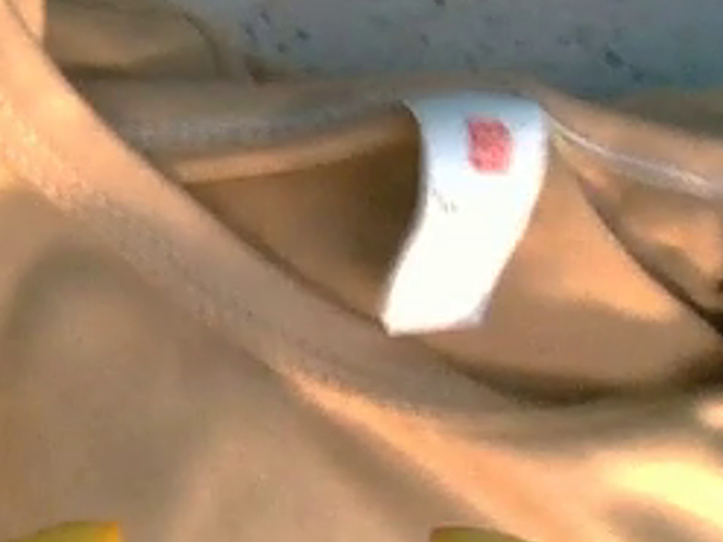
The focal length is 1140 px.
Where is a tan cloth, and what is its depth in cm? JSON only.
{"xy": [45, 259], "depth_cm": 16.0}
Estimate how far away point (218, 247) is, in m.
0.16
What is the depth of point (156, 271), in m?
0.16
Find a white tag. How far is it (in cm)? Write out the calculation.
Position in the image: (481, 142)
Edge pixels: (453, 325), (482, 96)
Apparent size = sqrt((482 - 453)^2 + (325 - 96)^2) = 231 px
Actual size: about 3.6 cm
Depth = focal length * actual size / apparent size = 1140 * 3.6 / 231 = 17.8 cm
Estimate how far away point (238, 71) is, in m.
0.18
